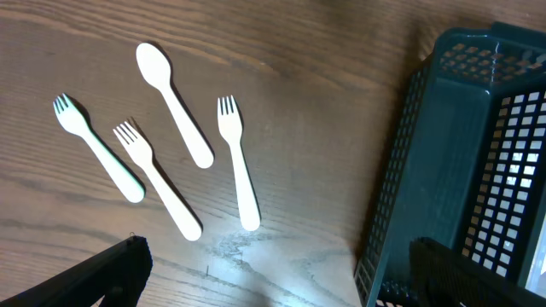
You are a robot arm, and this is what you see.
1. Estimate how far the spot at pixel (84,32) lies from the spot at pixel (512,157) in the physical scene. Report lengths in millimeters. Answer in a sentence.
As the crow flies, the spot at pixel (512,157) to the spot at pixel (84,32) is 494mm.
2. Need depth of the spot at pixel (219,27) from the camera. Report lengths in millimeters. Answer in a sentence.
The camera is separated from the spot at pixel (219,27) by 328mm.
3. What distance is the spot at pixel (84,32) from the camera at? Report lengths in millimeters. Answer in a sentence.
The spot at pixel (84,32) has a depth from the camera of 330mm.
